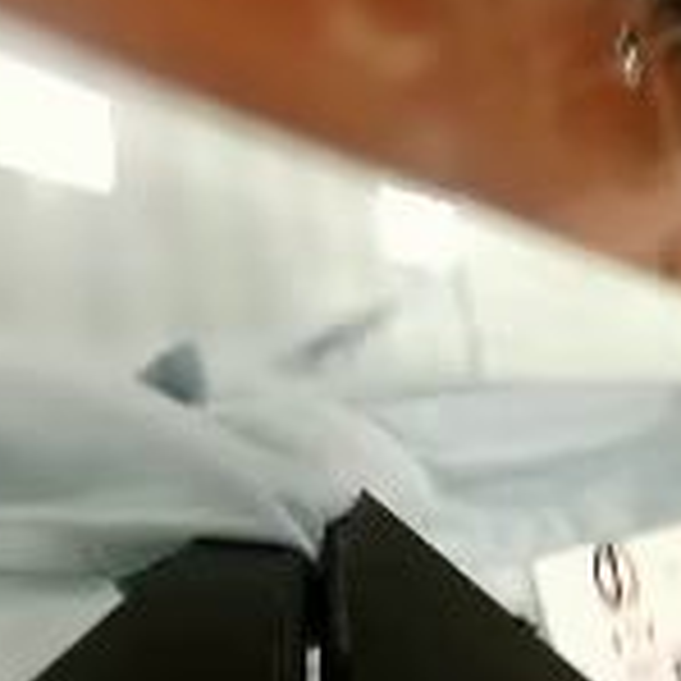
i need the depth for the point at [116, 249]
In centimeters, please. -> around 70.3 cm
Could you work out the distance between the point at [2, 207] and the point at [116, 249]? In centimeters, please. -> around 8.6 cm
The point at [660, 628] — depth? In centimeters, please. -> around 118.8 cm
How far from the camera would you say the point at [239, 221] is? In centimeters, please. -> around 82.2 cm
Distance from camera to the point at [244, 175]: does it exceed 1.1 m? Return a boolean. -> false
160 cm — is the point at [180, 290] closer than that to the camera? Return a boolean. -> true
